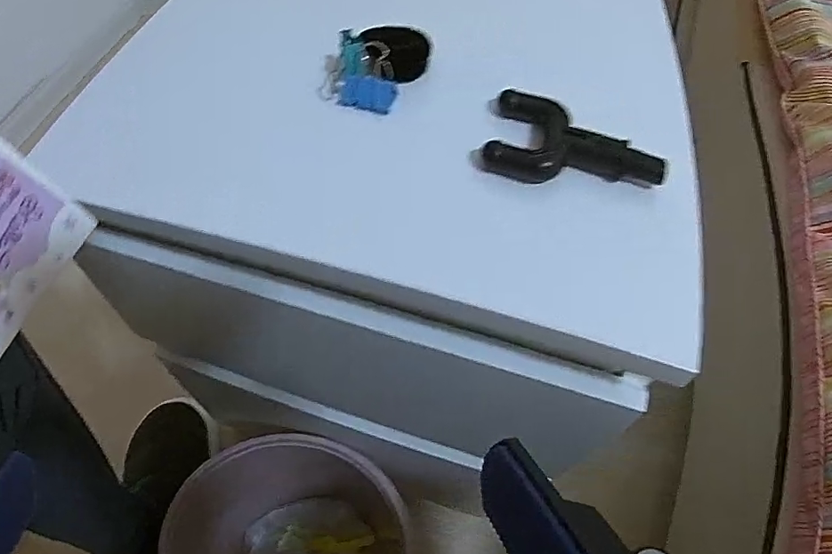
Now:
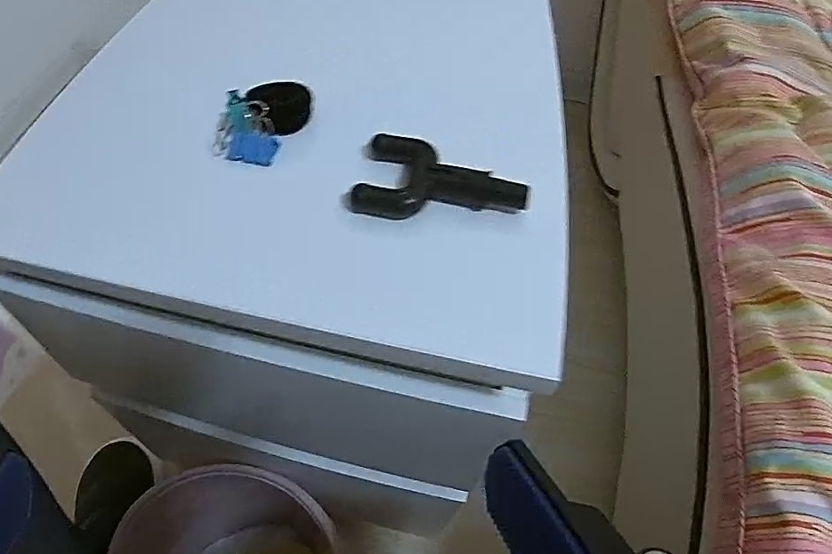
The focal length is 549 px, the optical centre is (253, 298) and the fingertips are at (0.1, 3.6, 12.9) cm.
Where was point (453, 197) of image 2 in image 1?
[588, 165]
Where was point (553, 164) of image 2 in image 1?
[679, 141]
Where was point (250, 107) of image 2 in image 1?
[367, 48]
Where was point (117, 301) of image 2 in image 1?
[208, 254]
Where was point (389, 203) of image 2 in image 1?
[524, 164]
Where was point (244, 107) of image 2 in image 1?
[360, 48]
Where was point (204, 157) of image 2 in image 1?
[311, 101]
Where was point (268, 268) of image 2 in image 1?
[392, 226]
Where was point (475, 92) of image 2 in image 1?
[596, 57]
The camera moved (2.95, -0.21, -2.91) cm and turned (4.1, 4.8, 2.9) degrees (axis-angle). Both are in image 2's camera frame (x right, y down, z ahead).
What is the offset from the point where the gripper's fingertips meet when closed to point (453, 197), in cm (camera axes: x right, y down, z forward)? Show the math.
Match in image 1: (588, 165)
Lens distortion: too large to triangulate
Depth ~ 24.0 cm
Right of the camera ~ 9.3 cm
Down from the camera ~ -4.7 cm
Offset = (right, down, depth) - fingertips = (9.3, -4.7, 24.0) - (0.1, 3.6, 12.9) = (9.2, -8.3, 11.1) cm
Between the fingers? no
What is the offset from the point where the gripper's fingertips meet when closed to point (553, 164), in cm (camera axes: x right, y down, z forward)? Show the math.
Match in image 1: (679, 141)
Lens distortion: too large to triangulate
Depth ~ 24.9 cm
Right of the camera ~ 15.6 cm
Down from the camera ~ -6.9 cm
Offset = (right, down, depth) - fingertips = (15.6, -6.9, 24.9) - (0.1, 3.6, 12.9) = (15.5, -10.5, 12.0) cm
Between the fingers? no
